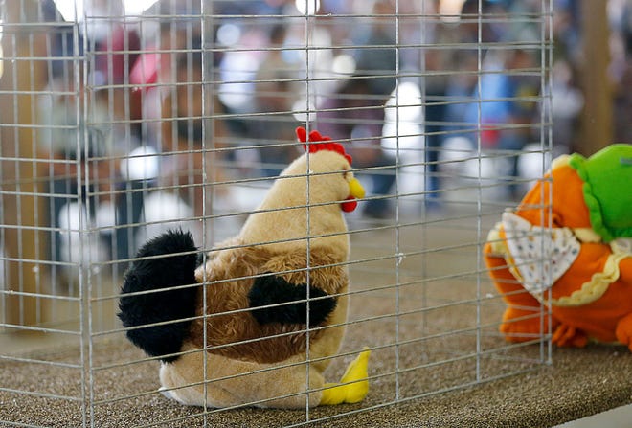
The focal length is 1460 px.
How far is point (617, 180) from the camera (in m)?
1.730
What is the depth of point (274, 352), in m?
1.487
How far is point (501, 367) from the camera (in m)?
1.714
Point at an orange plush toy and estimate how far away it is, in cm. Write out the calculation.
Location: (570, 253)
Endpoints: (553, 341), (602, 149)
Size in the image = √((602 − 553)² + (341 − 149)²) = 198 px
Physical size ≈ 23.5 cm
Depth = focal length × physical size ÷ size in the image = 1460 × 23.5 ÷ 198 = 173.3 cm
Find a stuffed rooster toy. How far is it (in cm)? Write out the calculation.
Location: (257, 296)
Endpoints: (172, 397), (352, 173)
Size in the image = √((352 − 172)² + (397 − 173)²) = 287 px
Physical size ≈ 29.3 cm
Depth = focal length × physical size ÷ size in the image = 1460 × 29.3 ÷ 287 = 149.1 cm
